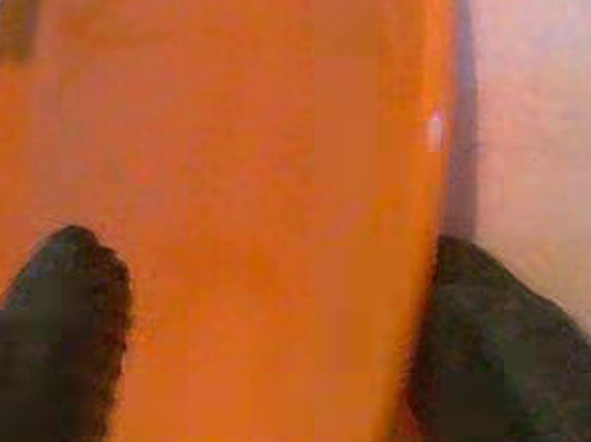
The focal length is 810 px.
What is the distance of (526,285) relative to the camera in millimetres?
95

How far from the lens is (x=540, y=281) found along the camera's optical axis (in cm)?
9.5

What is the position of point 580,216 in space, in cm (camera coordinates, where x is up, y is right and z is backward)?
(0.0, 3.1, -9.4)

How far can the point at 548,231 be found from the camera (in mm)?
96

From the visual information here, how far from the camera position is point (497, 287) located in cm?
9.2

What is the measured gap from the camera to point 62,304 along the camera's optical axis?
0.080 m

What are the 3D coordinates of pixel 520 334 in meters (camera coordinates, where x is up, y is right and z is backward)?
(-0.012, 0.022, -0.083)

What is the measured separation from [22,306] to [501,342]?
0.048 metres

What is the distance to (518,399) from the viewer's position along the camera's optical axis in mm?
74

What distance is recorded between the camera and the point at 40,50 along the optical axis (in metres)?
0.257

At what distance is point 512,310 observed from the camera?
0.088 m

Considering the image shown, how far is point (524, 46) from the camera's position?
10.2cm

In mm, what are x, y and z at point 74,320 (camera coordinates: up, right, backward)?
(-10, -22, -78)
